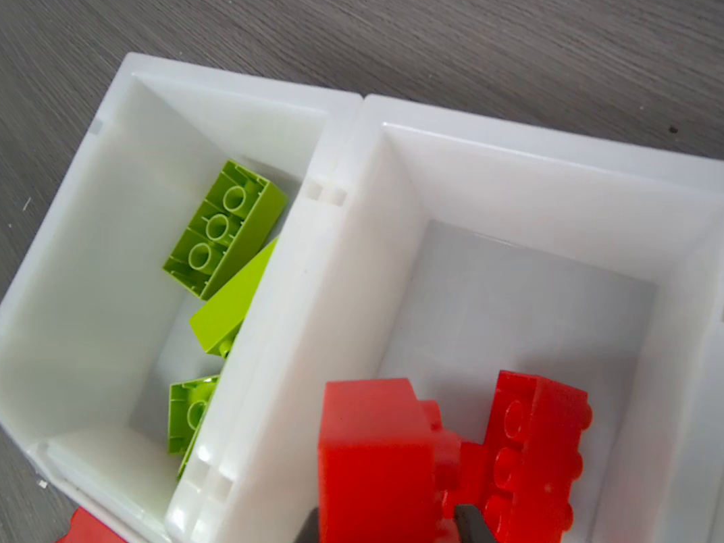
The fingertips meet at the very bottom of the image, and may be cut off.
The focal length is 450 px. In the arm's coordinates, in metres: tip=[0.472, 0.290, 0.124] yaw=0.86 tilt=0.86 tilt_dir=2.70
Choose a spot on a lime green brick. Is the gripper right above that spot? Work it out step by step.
Lime green brick: at (232, 221)
Spot straight below the gripper: (391, 527)
Error right in the picture ≈ -0.106 m
Error up in the picture ≈ 0.116 m
Picture right, in the arm's axes = (cos(yaw), sin(yaw)) = (cos(0.86), sin(0.86)) = (0.652, 0.758)
Picture up, in the arm's axes = (-sin(yaw), cos(yaw)) = (-0.758, 0.652)
Move = error right · picture right + error up · picture up = -0.106 · (0.652, 0.758) + 0.116 · (-0.758, 0.652) = (-0.157, -0.005) m
Goal = tip + move = (0.472, 0.290) + (-0.157, -0.005) = (0.315, 0.285) m
Length of the move = √((-0.157)² + (-0.005)²) = 0.157 m
Lined up (within 0.02 m)? 0.157 ≥ 0.02, so no
